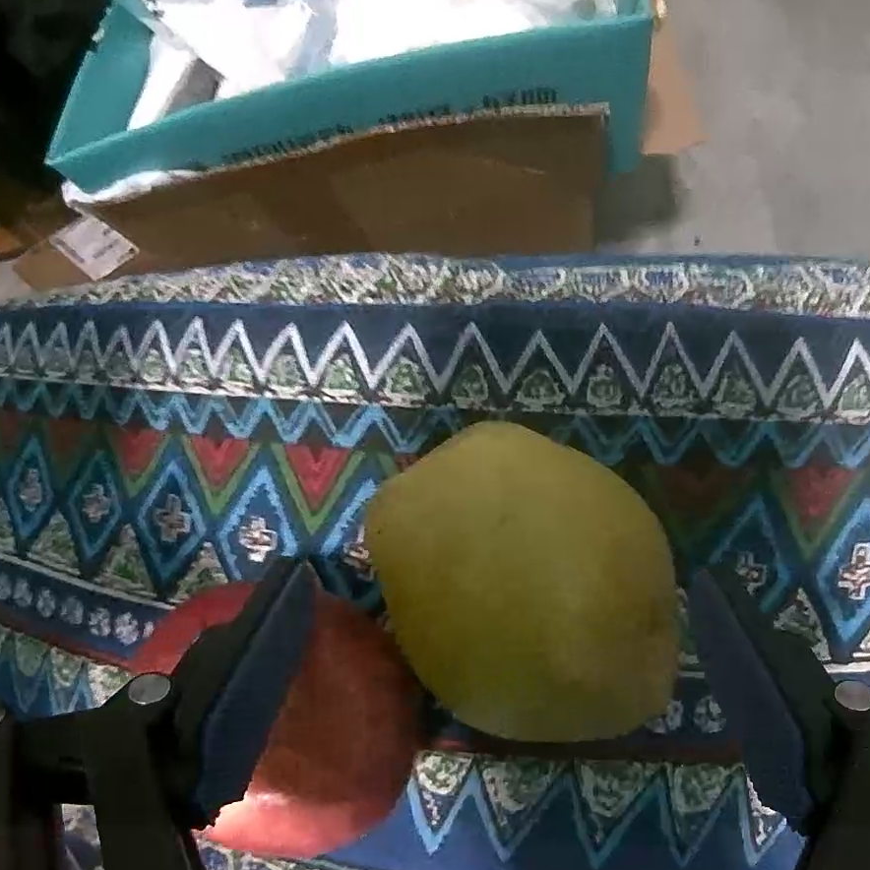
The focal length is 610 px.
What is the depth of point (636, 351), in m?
0.154
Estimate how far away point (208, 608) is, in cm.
12.0
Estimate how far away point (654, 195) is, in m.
0.625
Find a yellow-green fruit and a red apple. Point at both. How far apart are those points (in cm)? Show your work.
Yellow-green fruit: pixel (524, 567), depth ≈ 10.8 cm
Red apple: pixel (333, 771), depth ≈ 10.6 cm
Offset in the image plane ≈ 5.9 cm
Depth offset = 10.8 − 10.6 = 0.2 cm
Straight-line distance = √(offset in the image plane² + depth offset²) = √(5.9² + 0.2²) = 5.9 cm
